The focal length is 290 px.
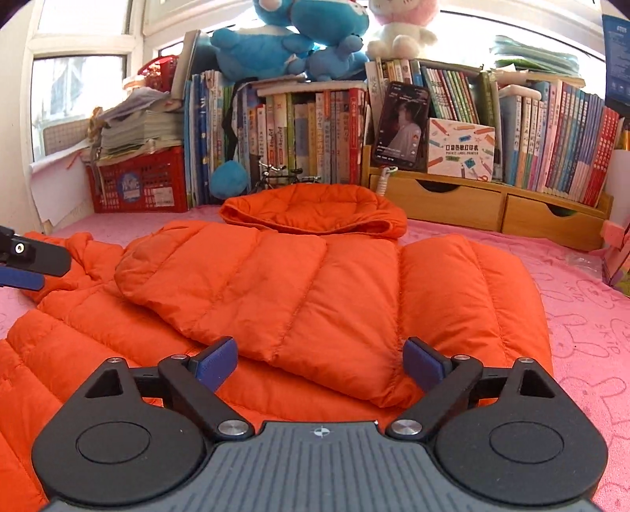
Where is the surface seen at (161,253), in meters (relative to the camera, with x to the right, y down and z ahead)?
(-0.139, -0.016, 0.229)

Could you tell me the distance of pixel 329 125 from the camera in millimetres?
481

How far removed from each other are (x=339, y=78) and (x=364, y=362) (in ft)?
1.65

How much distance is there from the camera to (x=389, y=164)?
17.94 inches

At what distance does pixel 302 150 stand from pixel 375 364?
0.47m

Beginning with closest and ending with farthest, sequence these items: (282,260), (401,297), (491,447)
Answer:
(491,447) → (401,297) → (282,260)

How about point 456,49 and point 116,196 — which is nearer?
point 456,49

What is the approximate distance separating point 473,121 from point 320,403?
0.53 metres

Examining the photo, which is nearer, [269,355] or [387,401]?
[387,401]

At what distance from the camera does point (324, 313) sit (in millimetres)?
169

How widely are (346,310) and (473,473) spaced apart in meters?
0.13

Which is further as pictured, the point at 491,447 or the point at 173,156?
the point at 173,156

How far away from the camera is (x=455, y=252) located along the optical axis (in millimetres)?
190

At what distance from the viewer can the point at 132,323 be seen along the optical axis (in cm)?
18.5

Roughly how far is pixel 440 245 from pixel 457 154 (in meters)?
0.30

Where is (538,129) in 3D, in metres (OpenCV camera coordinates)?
(0.369, -0.244, 0.358)

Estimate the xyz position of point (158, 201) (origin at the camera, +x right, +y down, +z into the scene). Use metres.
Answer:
(-0.362, -0.157, 0.570)

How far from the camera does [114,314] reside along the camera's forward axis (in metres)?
0.19

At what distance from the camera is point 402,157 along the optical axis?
0.45m

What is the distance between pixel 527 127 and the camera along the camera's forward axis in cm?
36.4

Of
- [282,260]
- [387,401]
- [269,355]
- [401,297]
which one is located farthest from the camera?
[282,260]

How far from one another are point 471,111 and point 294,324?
503mm

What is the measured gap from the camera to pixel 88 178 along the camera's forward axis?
0.59 meters
